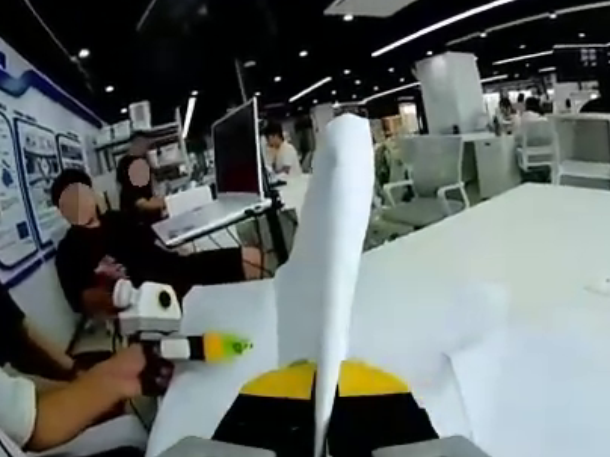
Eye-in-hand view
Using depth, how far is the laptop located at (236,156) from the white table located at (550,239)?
30.7 in

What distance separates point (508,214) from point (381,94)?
204.9 in

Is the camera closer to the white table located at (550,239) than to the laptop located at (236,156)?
yep

